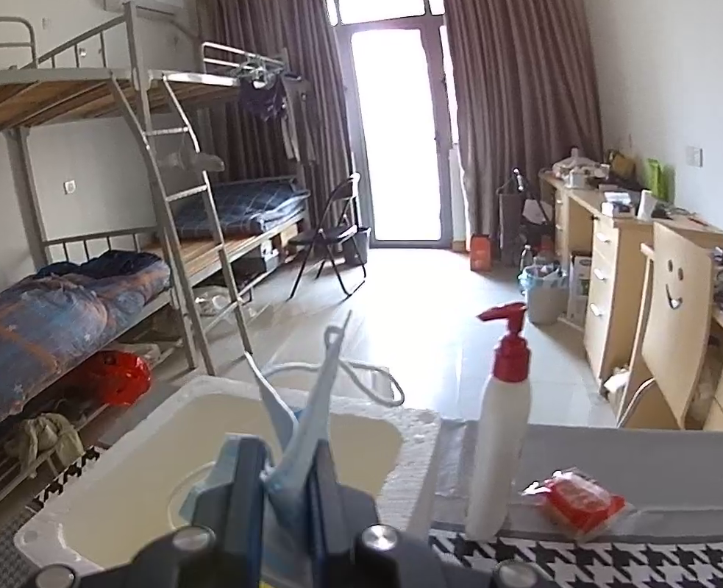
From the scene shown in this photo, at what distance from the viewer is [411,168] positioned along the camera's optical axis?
3789mm

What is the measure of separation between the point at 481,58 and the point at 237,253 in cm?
245.7

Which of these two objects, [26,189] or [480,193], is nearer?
[26,189]

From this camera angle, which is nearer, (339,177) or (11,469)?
(11,469)

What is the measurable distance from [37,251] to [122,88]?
1.167 meters

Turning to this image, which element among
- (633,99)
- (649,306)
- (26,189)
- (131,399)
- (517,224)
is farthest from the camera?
(517,224)

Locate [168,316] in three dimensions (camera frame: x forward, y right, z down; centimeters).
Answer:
(234.1, -106.4, 11.7)

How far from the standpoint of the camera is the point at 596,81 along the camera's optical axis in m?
2.978

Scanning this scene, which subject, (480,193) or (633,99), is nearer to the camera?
(633,99)

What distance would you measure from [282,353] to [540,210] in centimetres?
196.0

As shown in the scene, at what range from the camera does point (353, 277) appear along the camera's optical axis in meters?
3.349

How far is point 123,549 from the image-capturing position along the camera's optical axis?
0.661 ft

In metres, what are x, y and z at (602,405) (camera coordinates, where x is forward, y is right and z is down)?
(1.718, 1.067, 0.444)

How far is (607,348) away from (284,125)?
2.713 metres

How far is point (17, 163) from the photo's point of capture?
1941mm

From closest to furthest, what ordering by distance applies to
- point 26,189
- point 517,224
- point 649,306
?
point 649,306
point 26,189
point 517,224

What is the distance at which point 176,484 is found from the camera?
0.248m

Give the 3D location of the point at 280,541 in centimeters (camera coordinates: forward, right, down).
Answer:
(9.7, -1.8, 6.0)

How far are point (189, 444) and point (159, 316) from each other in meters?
2.329

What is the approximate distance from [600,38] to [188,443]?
3.713 meters

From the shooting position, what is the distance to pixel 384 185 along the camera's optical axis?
12.775 ft

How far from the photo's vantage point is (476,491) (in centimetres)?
32.1

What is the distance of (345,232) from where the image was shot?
123.04 inches
